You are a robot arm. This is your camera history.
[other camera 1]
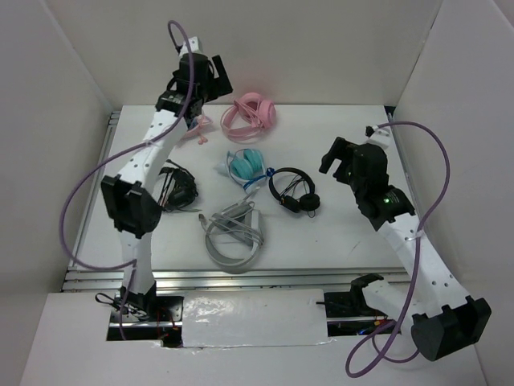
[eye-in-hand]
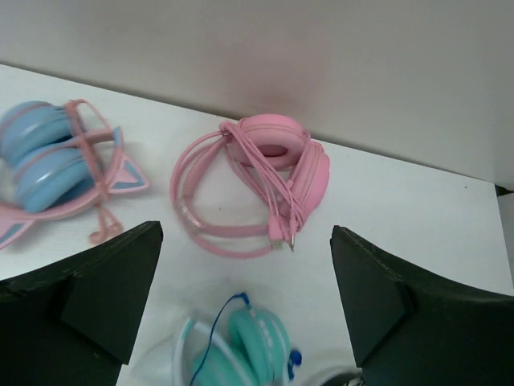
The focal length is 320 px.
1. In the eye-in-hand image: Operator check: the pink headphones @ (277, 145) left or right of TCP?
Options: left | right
right
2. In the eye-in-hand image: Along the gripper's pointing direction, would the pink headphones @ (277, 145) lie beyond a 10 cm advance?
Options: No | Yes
Yes
